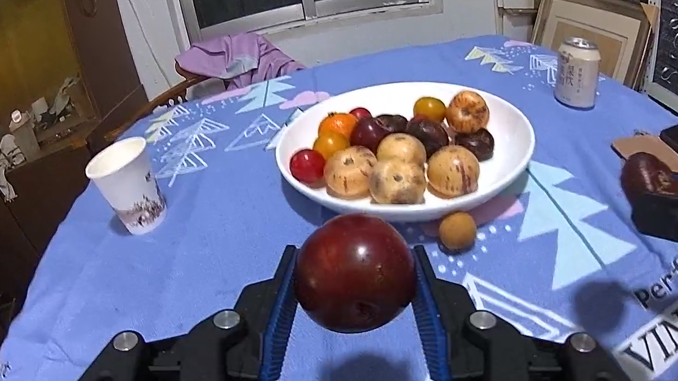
### the move from the small tan fruit at (456, 230) to the white plate at (517, 143) in camera left/right, up/down, forward/back?
3.5 inches right, 2.7 inches up, 3.1 inches forward

### Is the glossy dark red plum too wide to grasp if the fingers open to 3 inches? Reply YES or NO.
NO

### Compared with the glossy dark red plum, is the small tan fruit at (456, 230) further right or left in the photo?
right

